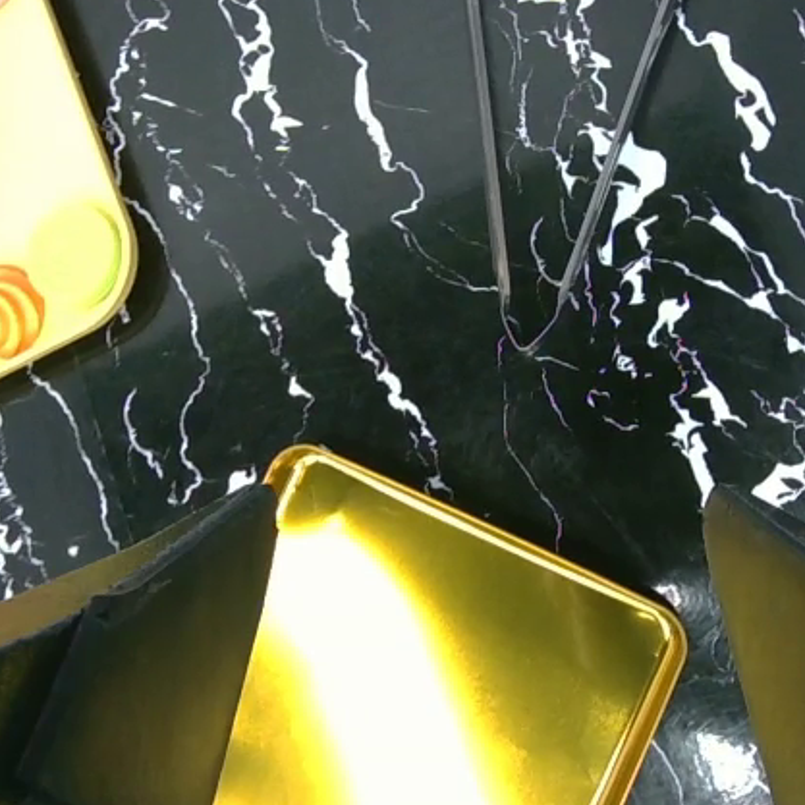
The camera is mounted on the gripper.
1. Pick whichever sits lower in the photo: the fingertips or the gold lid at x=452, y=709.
the gold lid at x=452, y=709
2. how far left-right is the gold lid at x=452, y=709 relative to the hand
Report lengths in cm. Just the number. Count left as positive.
1.5
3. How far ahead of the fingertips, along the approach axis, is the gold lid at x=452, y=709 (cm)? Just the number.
1.9
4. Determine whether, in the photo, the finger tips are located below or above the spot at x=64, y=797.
above
